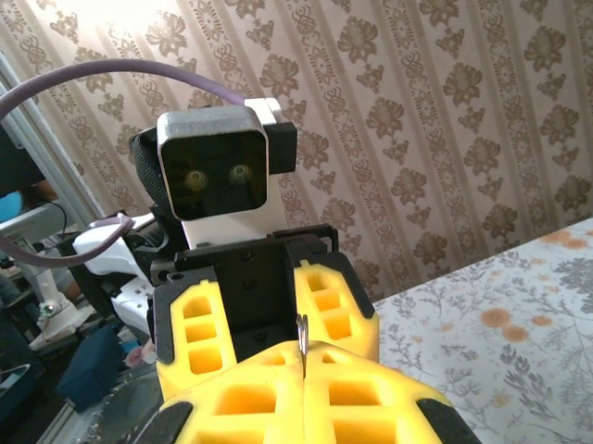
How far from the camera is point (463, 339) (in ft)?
1.627

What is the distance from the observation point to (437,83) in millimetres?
615

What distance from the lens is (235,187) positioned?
15.9cm

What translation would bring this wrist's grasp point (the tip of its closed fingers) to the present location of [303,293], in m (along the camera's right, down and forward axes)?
(0.001, -0.006, 0.055)

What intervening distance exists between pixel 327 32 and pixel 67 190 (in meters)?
0.523

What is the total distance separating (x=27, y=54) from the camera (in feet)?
1.920

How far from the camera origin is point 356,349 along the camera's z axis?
0.418ft

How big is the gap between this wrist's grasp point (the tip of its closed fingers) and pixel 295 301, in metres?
0.076

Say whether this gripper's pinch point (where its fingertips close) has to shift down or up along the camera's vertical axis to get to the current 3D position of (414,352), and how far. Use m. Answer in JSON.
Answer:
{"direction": "down", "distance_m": 0.151}

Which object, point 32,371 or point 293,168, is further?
point 32,371

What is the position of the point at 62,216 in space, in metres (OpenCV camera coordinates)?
(-0.513, -0.011, 0.776)

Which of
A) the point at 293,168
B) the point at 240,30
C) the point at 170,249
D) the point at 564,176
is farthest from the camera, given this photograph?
the point at 564,176

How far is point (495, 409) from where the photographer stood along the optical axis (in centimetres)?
39.2

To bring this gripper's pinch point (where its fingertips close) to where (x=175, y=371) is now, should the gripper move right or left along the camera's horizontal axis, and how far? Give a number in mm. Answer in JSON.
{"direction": "left", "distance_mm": 42}

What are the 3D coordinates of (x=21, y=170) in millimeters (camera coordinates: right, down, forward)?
(-581, -107, 748)

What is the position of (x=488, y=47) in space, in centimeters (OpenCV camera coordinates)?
(31.7, -29.1, 59.8)

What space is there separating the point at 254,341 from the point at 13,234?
0.815 metres

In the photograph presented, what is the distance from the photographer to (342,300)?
0.485ft

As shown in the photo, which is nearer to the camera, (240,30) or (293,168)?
(293,168)

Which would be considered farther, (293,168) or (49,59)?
(49,59)

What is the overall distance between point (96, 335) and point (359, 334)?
0.928 metres

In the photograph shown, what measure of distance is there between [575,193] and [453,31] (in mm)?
387

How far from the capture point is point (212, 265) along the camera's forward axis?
0.168 meters

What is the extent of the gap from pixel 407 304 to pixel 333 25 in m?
0.480

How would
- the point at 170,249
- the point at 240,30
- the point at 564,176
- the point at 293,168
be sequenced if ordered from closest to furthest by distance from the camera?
the point at 293,168, the point at 170,249, the point at 240,30, the point at 564,176

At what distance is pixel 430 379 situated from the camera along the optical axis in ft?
1.507

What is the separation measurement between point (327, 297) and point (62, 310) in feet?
4.306
